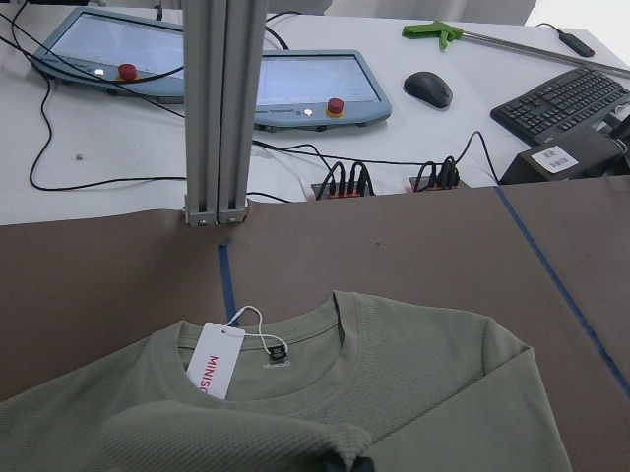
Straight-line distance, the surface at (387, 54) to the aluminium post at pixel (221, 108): 76 cm.
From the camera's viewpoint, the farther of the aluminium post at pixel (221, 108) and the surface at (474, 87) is the surface at (474, 87).
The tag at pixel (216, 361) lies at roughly 43 cm from the camera.
